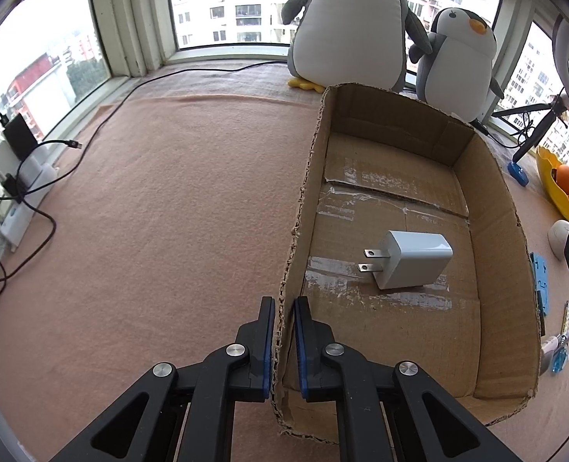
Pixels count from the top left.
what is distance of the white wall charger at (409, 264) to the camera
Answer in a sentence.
The camera is 12.9 centimetres from the white wall charger at (409, 264).
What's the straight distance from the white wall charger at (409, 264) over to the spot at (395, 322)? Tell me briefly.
Close to 4.2 centimetres.
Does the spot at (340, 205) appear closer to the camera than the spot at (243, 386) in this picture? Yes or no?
no
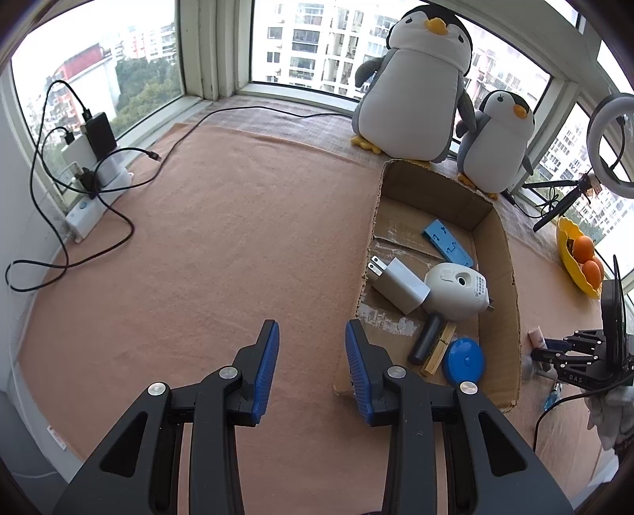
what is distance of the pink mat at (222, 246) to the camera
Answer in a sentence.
The camera is 24.5 centimetres from the pink mat at (222, 246).
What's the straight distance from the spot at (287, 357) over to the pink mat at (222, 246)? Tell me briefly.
Close to 13.2 centimetres.
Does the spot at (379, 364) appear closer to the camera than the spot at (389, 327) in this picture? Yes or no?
yes
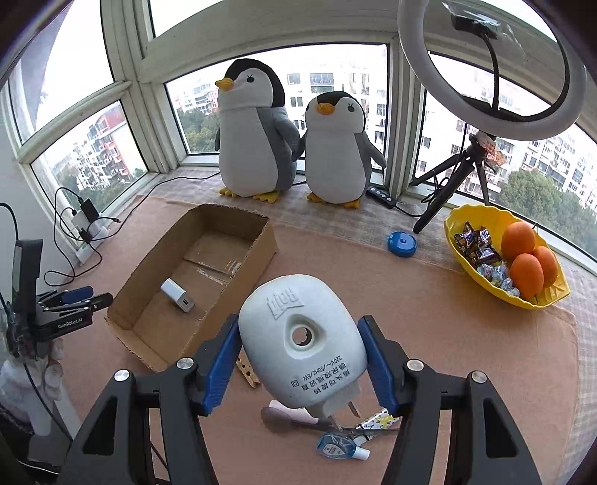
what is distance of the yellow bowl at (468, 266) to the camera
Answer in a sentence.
The camera is 25.9 centimetres from the yellow bowl at (468, 266).
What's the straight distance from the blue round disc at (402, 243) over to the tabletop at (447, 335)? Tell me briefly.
Close to 16.2 centimetres.
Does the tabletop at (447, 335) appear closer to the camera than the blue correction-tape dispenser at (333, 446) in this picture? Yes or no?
no
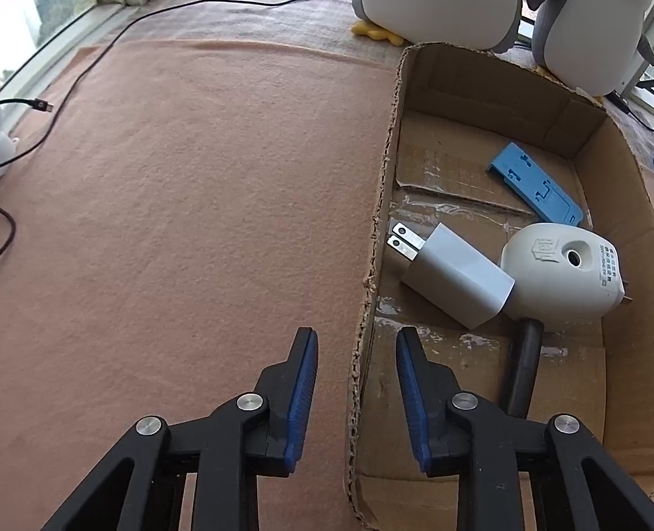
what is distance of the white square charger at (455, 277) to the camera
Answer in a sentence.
The camera is 14.0 centimetres from the white square charger at (455, 277).
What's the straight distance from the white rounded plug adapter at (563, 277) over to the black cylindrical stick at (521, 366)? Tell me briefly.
Close to 4.7 centimetres.
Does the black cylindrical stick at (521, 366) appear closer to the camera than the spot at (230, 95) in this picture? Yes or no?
yes
